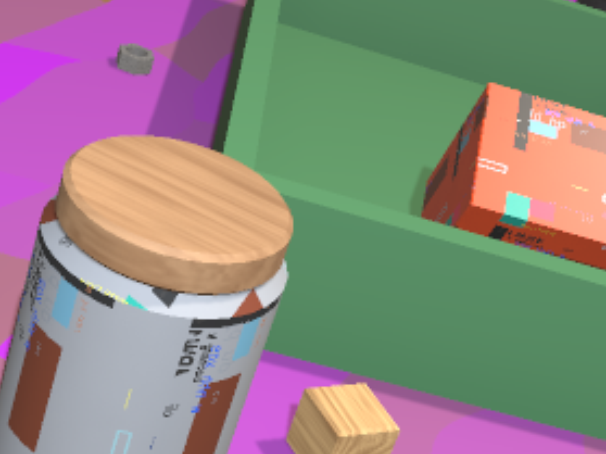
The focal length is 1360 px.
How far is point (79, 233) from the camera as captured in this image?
41.0 cm

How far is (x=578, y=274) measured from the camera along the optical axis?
1.870 ft

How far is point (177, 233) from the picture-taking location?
408mm

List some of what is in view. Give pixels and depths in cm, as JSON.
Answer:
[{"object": "jar", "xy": [135, 342], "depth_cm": 41.1}, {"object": "block", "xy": [342, 435], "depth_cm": 50.7}]

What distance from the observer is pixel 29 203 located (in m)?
0.637

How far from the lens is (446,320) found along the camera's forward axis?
1.901 ft
